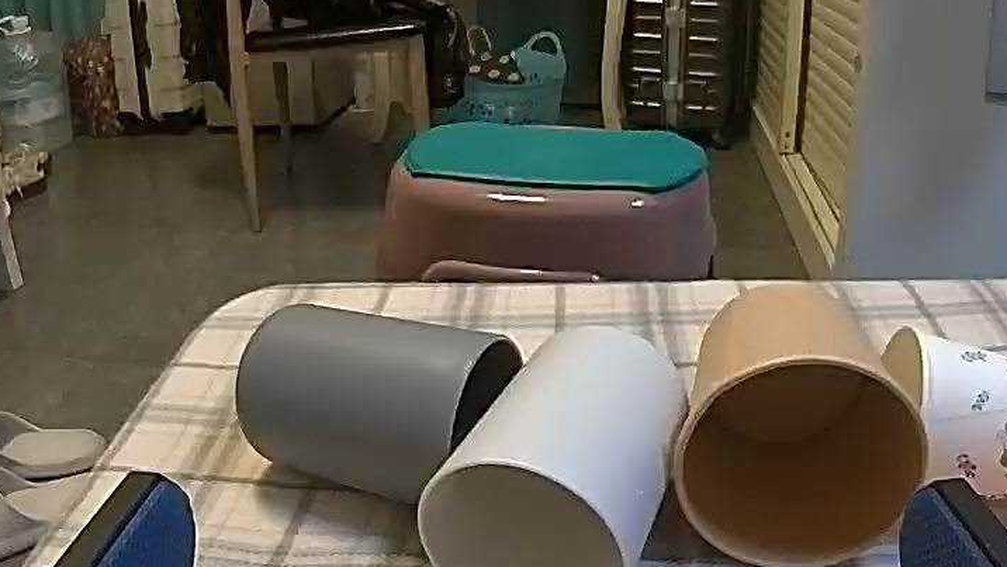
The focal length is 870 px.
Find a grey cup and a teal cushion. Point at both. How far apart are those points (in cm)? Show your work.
Grey cup: pixel (360, 401), depth ≈ 30.8 cm
Teal cushion: pixel (556, 156), depth ≈ 88.4 cm
Offset across the image ≈ 16.2 cm
Depth offset = 88.4 − 30.8 = 57.6 cm
Total distance = √(offset across the image² + depth offset²) = √(16.2² + 57.6²) = 59.8 cm
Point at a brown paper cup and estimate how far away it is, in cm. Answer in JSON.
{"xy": [796, 436], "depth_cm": 35.2}
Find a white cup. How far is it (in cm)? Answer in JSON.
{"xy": [557, 493], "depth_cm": 24.6}
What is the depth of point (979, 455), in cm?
28.5
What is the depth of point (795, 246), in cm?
184.6
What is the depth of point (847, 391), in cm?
33.0
